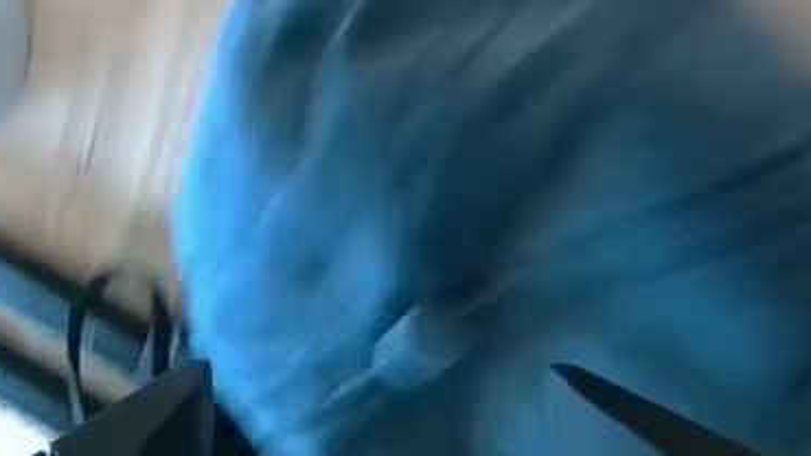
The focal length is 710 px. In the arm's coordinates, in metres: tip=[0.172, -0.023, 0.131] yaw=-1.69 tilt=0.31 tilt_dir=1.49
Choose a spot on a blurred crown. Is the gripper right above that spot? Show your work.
Blurred crown: at (542, 207)
Spot straight below the gripper: (477, 222)
Gap right in the image ≈ 0.018 m
Gap up in the image ≈ 0.004 m
Image right, in the arm's axes = (cos(yaw), sin(yaw)) = (cos(-1.69), sin(-1.69)) = (-0.119, -0.993)
Image up, in the arm's axes = (-sin(yaw), cos(yaw)) = (0.993, -0.119)
Move = gap right · image right + gap up · image up = 0.018 · (-0.119, -0.993) + 0.004 · (0.993, -0.119) = (0.002, -0.018) m
Target = tip + move = (0.172, -0.023) + (0.002, -0.018) = (0.174, -0.041) m
Length of the move = √(0.002² + (-0.018)²) = 0.018 m
Lined up (within 0.02 m)? 0.018 < 0.02, so yes
